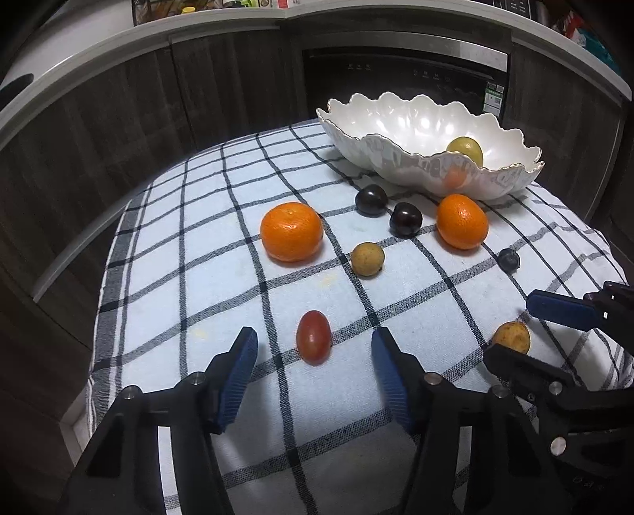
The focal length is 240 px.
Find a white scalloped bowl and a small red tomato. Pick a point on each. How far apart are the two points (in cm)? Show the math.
White scalloped bowl: at (406, 154), depth ≈ 16.5 cm
Small red tomato: at (313, 329), depth ≈ 12.4 cm
Offset in the image plane ≈ 14.1 cm
Depth offset = 16.5 - 12.4 = 4.1 cm
Distance = √(offset in the image plane² + depth offset²) = √(14.1² + 4.1²) = 14.7 cm
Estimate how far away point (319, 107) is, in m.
0.667
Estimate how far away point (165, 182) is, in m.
0.298
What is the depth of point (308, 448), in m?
0.093
